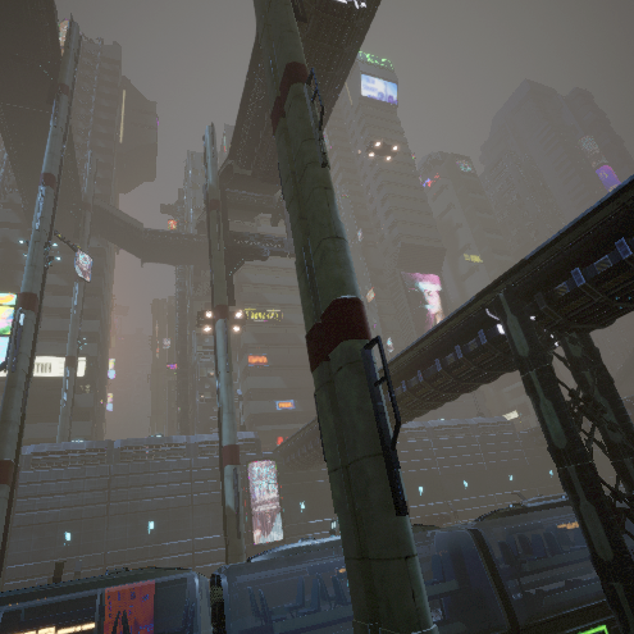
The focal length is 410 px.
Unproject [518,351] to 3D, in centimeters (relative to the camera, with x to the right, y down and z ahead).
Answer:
(676, 119, 1404)

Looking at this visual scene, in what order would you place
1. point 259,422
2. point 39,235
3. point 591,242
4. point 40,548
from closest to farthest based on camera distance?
point 591,242
point 39,235
point 40,548
point 259,422

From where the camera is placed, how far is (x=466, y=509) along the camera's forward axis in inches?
1577

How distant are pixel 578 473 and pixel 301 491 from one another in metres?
26.8

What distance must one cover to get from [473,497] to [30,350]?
4017cm

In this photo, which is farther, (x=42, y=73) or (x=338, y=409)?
(x=42, y=73)

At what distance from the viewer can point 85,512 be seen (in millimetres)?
28377

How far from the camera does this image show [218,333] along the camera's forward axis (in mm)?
25452

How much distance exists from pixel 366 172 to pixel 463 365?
2760 inches

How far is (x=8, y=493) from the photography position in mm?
18044

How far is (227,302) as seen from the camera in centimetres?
2673

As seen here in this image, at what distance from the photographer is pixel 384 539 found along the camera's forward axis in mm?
7430

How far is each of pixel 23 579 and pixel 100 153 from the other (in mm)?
55631

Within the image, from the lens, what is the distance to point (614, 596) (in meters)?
10.8

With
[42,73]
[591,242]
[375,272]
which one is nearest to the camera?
[591,242]

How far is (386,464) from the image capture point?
312 inches

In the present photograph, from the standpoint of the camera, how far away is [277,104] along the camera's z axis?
1459 cm

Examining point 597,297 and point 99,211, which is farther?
point 99,211

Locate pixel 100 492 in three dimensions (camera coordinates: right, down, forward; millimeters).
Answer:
(-16133, 13078, 29359)

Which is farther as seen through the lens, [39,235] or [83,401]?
[83,401]

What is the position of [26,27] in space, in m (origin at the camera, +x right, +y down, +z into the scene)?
(-21.36, -21.17, 30.29)

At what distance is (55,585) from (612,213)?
56.3ft

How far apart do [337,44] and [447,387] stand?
18501mm
